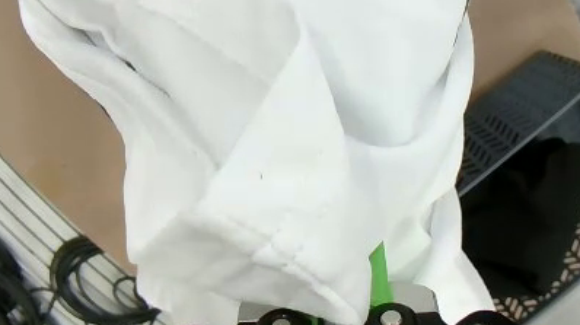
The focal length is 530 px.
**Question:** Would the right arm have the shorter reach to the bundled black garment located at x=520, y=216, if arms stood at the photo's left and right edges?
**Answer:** yes

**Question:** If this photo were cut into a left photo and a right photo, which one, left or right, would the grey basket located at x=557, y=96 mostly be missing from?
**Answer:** left

